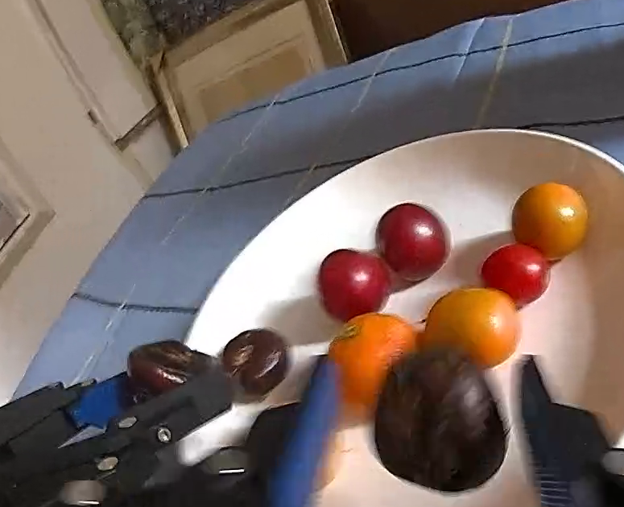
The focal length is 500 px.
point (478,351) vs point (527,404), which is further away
point (478,351)
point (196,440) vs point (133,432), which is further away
point (196,440)
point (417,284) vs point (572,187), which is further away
point (417,284)
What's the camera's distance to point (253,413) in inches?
10.0
